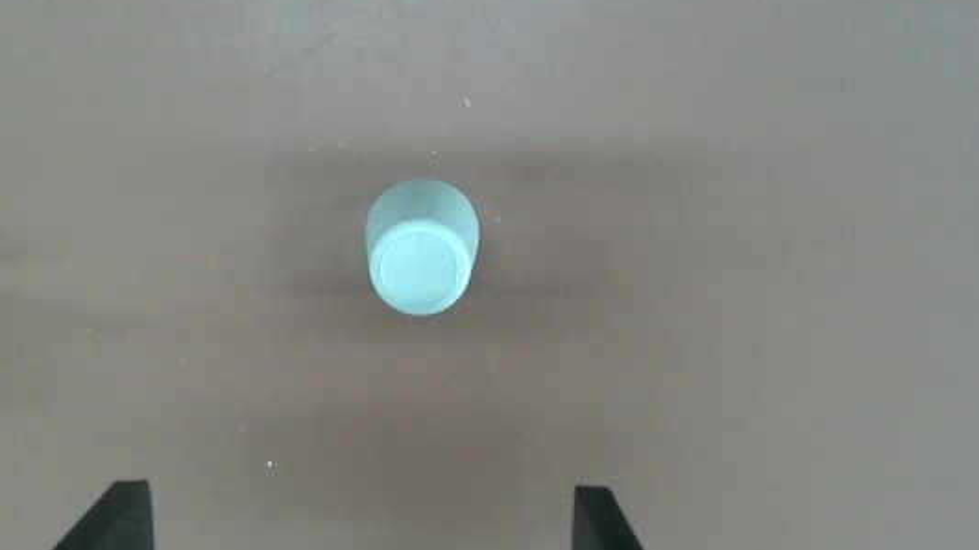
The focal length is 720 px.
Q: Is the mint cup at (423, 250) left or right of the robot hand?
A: Right
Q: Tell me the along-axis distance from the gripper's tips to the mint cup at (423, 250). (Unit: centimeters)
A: 23.8 cm
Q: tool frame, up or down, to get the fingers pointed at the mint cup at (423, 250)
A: Up
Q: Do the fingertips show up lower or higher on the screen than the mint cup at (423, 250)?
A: Lower
